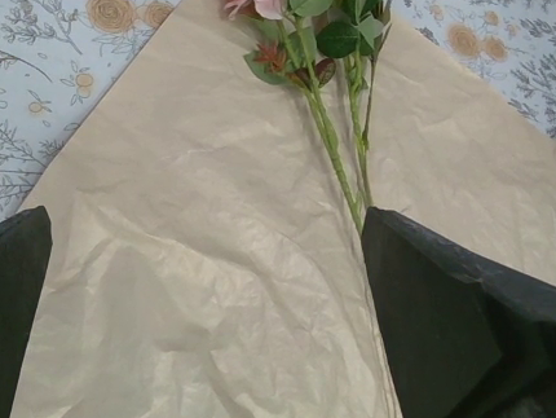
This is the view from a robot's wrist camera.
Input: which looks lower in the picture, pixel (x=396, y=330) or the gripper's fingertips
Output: pixel (x=396, y=330)
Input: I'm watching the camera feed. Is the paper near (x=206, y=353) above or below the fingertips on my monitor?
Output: below
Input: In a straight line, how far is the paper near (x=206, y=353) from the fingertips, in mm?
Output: 249
